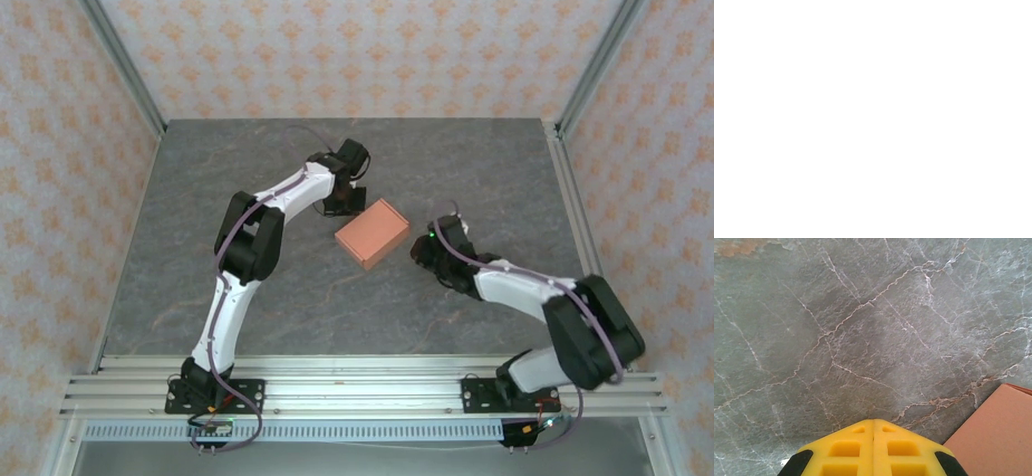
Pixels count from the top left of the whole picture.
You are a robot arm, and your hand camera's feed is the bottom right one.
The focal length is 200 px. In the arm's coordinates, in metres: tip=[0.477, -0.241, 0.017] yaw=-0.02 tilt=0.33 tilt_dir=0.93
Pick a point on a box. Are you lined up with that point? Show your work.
Box: at (999, 437)
Going straight down, the gripper lands at: (872, 428)
Error right in the picture: about 0.056 m
Error up in the picture: about -0.003 m
Picture right, in the arm's axes = (cos(yaw), sin(yaw)) = (cos(-0.02), sin(-0.02)) = (1.000, -0.020)
Picture up, in the arm's axes = (-sin(yaw), cos(yaw)) = (0.020, 1.000)
Move = error right * picture right + error up * picture up = 0.056 * (1.000, -0.020) + (-0.003) * (0.020, 1.000) = (0.056, -0.004) m
Target = tip + move = (0.477, -0.241) + (0.056, -0.004) = (0.533, -0.245) m
Length of the move = sqrt(0.056^2 + (-0.004)^2) = 0.056 m
Lined up (within 0.02 m)? 0.056 >= 0.02, so no
